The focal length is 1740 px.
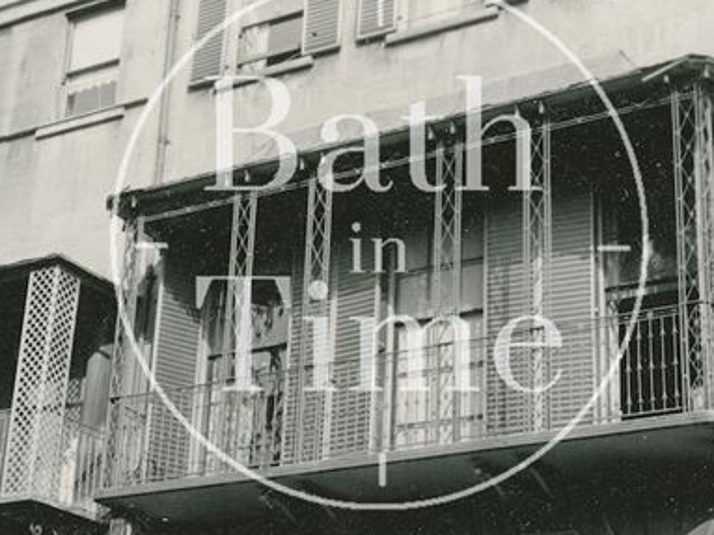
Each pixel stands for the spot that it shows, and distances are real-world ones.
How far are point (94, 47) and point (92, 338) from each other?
445 cm

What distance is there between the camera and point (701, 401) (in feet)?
49.4

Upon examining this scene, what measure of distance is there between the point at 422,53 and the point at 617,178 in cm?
318

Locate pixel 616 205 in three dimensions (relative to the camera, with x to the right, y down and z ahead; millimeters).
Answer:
(2536, -602, 17016)

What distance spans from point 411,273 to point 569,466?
3396 mm

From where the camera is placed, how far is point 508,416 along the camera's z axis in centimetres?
1614

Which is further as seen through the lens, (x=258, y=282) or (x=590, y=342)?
(x=258, y=282)

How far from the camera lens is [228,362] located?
18.0m

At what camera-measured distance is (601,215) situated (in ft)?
55.7

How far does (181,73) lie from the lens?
21.1 metres

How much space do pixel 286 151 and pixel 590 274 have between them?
391 centimetres

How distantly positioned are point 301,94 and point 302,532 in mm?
5364

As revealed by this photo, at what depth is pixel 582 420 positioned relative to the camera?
15533 millimetres

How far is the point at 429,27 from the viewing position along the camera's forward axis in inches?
755

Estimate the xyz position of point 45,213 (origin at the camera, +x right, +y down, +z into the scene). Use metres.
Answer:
(-3.79, -0.66, 21.24)

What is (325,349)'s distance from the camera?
17819mm

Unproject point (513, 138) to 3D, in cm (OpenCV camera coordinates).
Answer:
(150, -123, 1662)

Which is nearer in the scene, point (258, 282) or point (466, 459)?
point (466, 459)

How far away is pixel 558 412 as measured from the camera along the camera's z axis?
51.9 ft

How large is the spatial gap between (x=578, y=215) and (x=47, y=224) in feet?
23.8

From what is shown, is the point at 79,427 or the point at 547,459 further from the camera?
the point at 79,427
